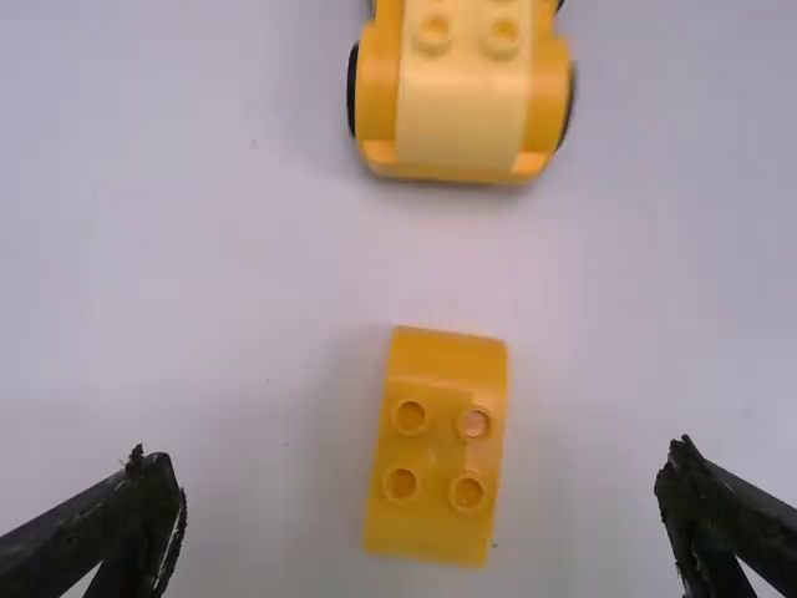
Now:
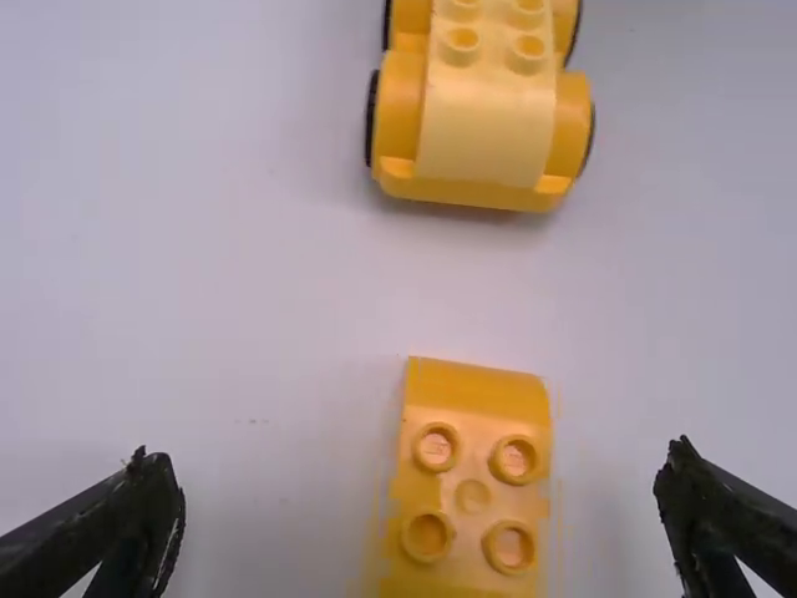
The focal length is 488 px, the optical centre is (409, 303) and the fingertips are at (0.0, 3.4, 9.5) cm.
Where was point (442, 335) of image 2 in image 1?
[426, 299]
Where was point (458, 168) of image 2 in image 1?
[435, 152]
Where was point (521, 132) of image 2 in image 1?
[494, 119]
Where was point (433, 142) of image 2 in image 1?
[410, 131]
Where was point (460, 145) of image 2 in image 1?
[435, 132]
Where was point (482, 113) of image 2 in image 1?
[455, 103]
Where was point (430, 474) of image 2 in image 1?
[403, 435]
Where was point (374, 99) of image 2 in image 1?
[354, 75]
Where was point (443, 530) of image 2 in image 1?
[414, 480]
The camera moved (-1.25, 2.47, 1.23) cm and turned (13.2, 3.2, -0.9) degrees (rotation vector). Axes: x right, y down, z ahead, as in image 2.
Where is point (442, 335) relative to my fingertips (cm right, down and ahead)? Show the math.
Same point in image 1: (426, 299)
Lens distortion: small
Corrected for the turn = (426, 299) rotated by (-13.2, -3.2, 0.9) degrees = (398, 413)
Disparity in y = 413 - 335 = 78 px
Pixels from centre = 413 - 303 = 110 px
Depth = (focal length · move down - pixels from centre · move ahead) / disparity = (488 · 2.47 - 110 · 1.23) / 78 = (1205.36 - 135.3) / 78 = 1070.06 / 78 = 13.7 cm
Right of the camera = (x - centre x) · depth / focal length = (442 - 409) · 13.7 / 488 = 0.9 cm
Down from the camera = (y - centre y) · depth / focal length = (335 - 303) · 13.7 / 488 = 0.9 cm
From the fingertips = (right, down, depth) - fingertips = (0.9, 0.9, 13.7) - (0.0, 3.4, 9.5) = (0.9, -2.5, 4.2) cm
Would the fingertips close on that exact spot? no
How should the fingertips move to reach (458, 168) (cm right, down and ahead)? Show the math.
Same point in image 1: (435, 152)
Lens distortion: small
Corrected for the turn = (435, 152) rotated by (-13.2, -3.2, 0.9) degrees = (408, 269)
Disparity in y = 269 - 168 = 101 px
Pixels from centre = 269 - 303 = -34 px
Depth = (focal length · move down - pixels from centre · move ahead) / disparity = (488 · 2.47 - (-34) · 1.23) / 101 = (1205.36 - (-41.82)) / 101 = 1247.18 / 101 = 12.3 cm
Right of the camera = (x - centre x) · depth / focal length = (458 - 409) · 12.3 / 488 = 1.2 cm
Down from the camera = (y - centre y) · depth / focal length = (168 - 303) · 12.3 / 488 = -3.4 cm
From the fingertips = (right, down, depth) - fingertips = (1.2, -3.4, 12.3) - (0.0, 3.4, 9.5) = (1.2, -6.8, 2.8) cm
Would the fingertips close on that exact spot? no
